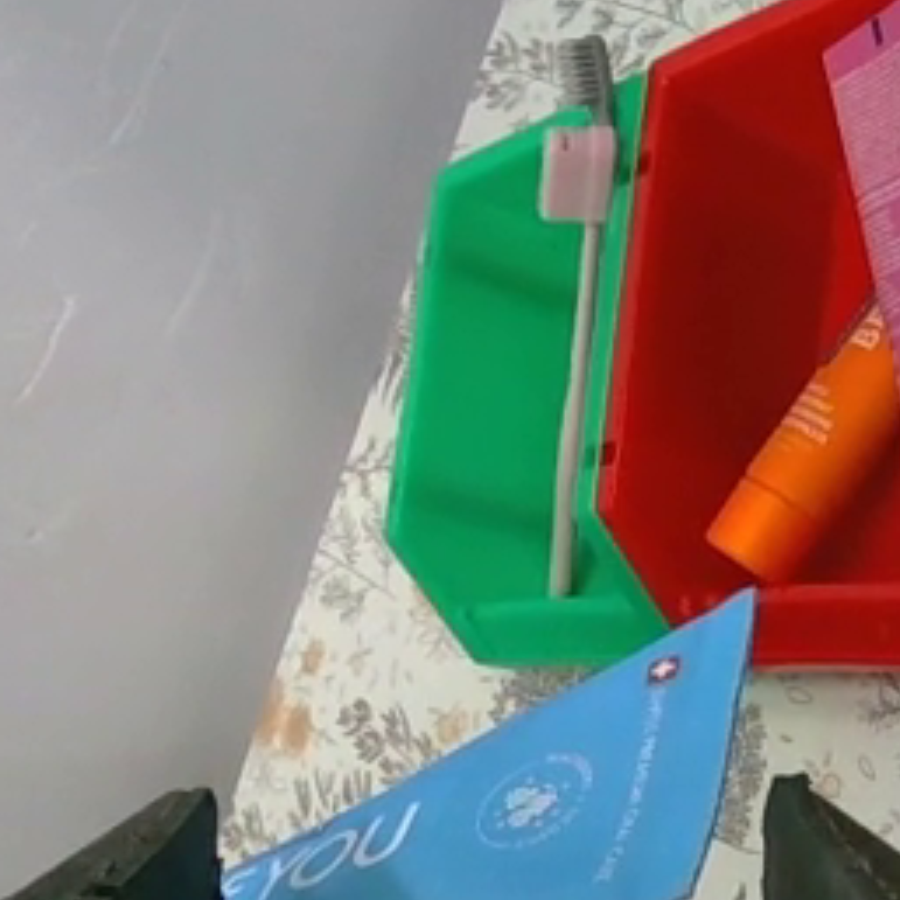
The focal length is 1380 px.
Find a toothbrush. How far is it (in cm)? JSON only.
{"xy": [583, 155], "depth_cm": 41.8}
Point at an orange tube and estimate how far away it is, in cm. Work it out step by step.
Position in the image: (838, 428)
Endpoints: (785, 419), (864, 477)
Span in pixels = √((864 − 785)² + (477 − 419)²) = 98 px
Actual span ≈ 2.8 cm
Distance from the camera = focal length × actual span / span in pixels = 1380 × 2.8 / 98 = 39.4 cm
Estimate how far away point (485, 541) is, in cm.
51.4
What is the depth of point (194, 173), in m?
0.671
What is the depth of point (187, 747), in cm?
79.1
